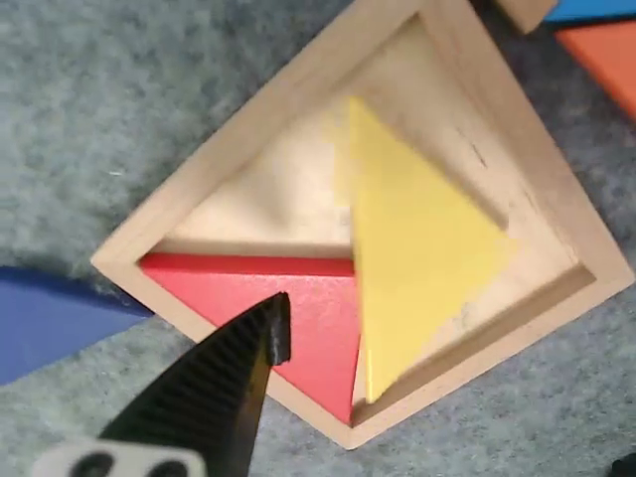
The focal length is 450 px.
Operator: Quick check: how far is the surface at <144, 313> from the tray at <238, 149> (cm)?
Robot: That's roughly 6.6cm.
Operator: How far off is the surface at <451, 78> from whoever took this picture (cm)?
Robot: The depth is 12.1cm.
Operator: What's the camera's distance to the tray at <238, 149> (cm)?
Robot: 12.4cm from the camera.
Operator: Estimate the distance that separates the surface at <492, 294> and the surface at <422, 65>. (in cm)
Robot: 8.2cm
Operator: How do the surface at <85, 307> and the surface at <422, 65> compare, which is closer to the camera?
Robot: The surface at <422, 65>, by the look of it.
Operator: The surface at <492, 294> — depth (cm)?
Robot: The camera is 15.6cm from the surface at <492, 294>.
